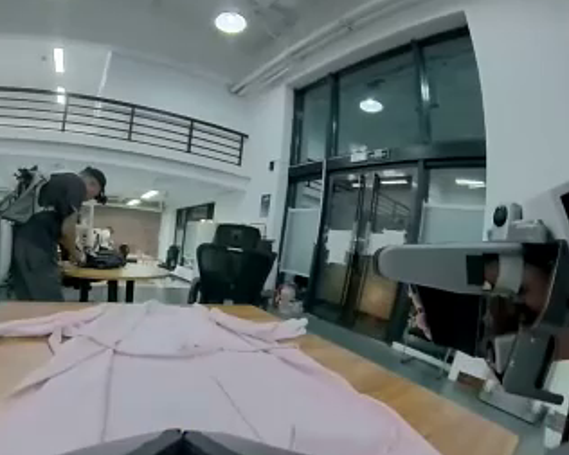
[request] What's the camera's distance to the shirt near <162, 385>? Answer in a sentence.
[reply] That's 0.36 meters.
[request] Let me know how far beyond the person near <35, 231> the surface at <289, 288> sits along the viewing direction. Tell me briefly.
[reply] Around 3.71 meters, I think.
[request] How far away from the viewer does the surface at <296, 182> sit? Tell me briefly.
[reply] Around 5.98 meters.
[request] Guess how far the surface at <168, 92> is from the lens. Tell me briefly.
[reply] Roughly 5.60 meters from the viewpoint.
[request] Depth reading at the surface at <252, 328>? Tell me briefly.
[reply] Roughly 0.76 meters.
